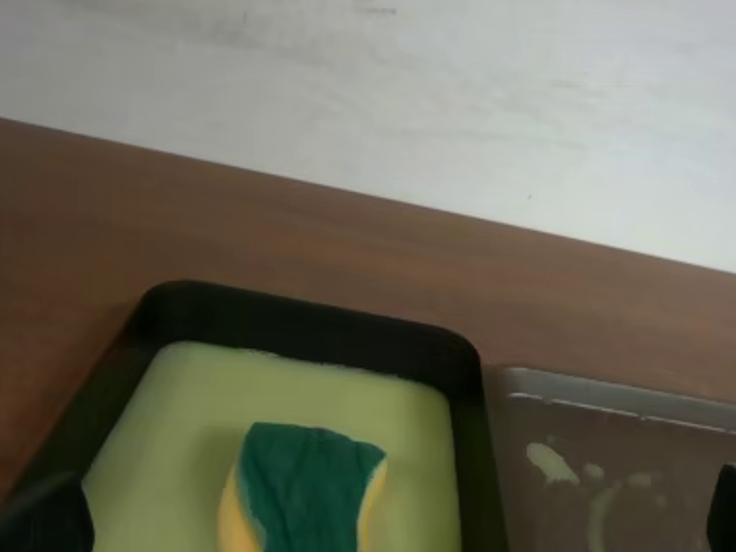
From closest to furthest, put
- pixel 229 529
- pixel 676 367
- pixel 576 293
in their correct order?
1. pixel 229 529
2. pixel 676 367
3. pixel 576 293

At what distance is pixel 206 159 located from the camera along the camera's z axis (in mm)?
633

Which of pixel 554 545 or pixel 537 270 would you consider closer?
pixel 554 545

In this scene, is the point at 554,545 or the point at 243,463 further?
the point at 554,545

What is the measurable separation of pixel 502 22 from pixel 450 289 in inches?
9.51

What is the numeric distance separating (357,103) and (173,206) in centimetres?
19.2

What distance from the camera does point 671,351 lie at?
1.605ft

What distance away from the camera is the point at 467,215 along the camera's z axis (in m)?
0.64

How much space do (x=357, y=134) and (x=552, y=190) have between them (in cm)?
20.2

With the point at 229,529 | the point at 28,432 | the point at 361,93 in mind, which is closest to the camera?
the point at 229,529

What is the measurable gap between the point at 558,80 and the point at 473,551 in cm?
43.5

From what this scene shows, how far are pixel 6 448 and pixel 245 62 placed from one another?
39.8cm

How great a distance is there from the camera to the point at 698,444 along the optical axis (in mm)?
388

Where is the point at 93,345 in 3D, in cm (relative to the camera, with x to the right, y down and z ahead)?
(-15.7, 4.0, 37.0)

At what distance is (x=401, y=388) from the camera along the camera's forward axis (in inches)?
14.79

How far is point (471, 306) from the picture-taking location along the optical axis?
0.49 metres

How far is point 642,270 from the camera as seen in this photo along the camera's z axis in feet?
2.00

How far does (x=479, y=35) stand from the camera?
0.55 m

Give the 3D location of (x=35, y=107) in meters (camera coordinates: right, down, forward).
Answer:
(-0.317, -0.162, 0.619)

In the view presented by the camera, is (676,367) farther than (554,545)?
Yes

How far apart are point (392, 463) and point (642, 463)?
15.5 cm

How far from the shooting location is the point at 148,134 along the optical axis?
624 mm

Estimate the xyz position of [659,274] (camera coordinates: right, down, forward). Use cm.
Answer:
(29.1, -0.2, 61.0)
